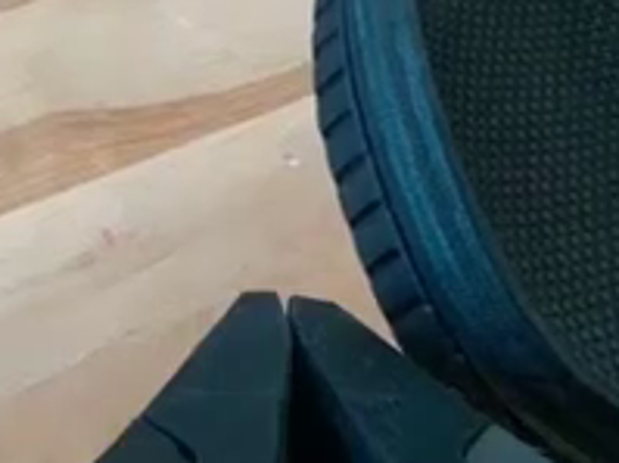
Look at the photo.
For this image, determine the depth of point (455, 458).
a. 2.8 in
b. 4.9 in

a

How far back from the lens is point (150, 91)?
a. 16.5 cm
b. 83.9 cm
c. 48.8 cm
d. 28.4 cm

d

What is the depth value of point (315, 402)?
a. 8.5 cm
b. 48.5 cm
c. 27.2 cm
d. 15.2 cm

a

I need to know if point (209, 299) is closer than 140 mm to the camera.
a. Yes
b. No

b

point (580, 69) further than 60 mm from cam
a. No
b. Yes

b

